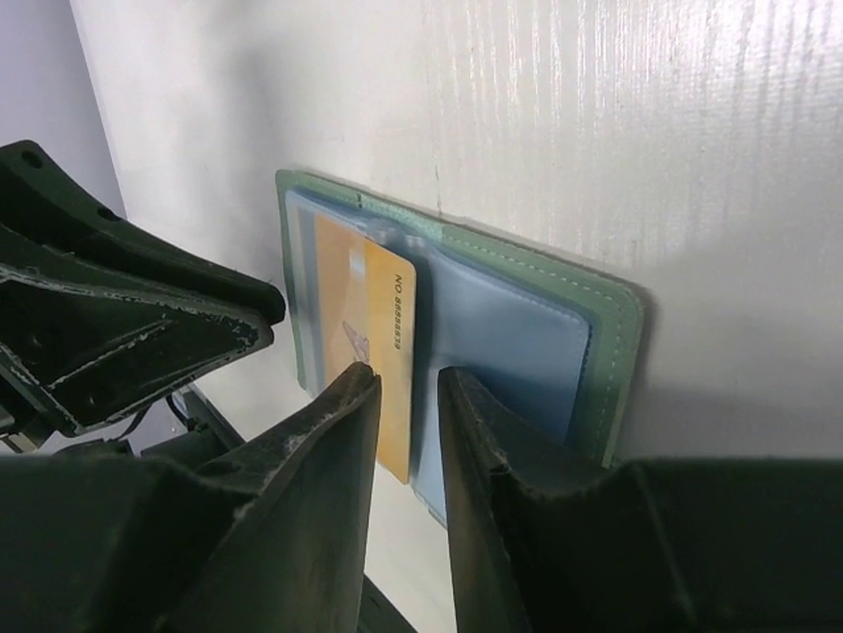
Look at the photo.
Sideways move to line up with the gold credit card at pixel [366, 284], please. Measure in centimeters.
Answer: 1.4 centimeters left
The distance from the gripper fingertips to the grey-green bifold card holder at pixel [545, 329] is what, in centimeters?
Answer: about 4.5 centimeters
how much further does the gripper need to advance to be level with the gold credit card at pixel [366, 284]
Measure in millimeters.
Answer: about 33 millimeters
